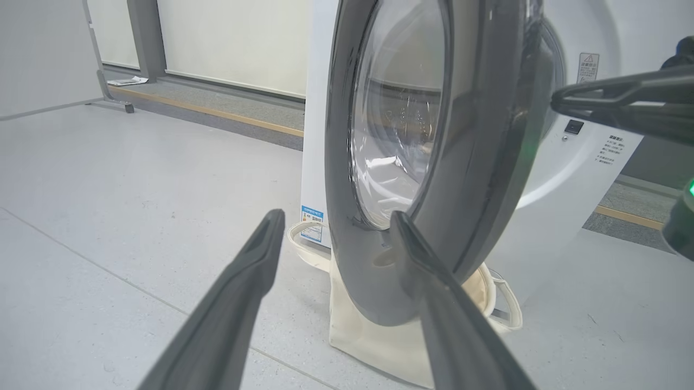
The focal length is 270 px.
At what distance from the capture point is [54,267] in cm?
60.4

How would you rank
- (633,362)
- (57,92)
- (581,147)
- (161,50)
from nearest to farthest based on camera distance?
1. (581,147)
2. (633,362)
3. (57,92)
4. (161,50)

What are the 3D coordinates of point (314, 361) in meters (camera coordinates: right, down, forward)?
(-0.063, 0.341, 0.517)

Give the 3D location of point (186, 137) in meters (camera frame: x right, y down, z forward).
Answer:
(-0.834, -0.266, 1.363)

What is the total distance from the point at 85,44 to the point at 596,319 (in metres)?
2.469

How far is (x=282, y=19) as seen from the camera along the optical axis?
1418 millimetres

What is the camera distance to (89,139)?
1.231 metres

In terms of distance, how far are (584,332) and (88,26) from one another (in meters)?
2.433

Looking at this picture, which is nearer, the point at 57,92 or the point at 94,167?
the point at 94,167

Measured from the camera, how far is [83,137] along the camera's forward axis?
1.244 meters

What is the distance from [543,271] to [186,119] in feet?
5.935

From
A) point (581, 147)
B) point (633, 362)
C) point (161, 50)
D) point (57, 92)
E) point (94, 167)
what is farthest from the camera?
point (161, 50)

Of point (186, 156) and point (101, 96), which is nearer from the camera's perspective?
point (186, 156)

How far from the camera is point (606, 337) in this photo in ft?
2.091

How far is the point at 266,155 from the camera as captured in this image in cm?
129.5

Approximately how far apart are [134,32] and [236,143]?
1.122m

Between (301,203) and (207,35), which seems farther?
(207,35)

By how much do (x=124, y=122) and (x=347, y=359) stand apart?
5.636 feet

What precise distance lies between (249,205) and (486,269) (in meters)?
0.757

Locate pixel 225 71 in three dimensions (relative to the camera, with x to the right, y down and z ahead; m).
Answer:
(-0.783, -0.755, 1.683)

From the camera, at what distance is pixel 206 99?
1591 millimetres

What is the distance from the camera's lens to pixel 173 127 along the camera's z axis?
1465 millimetres

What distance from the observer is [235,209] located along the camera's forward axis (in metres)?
0.904
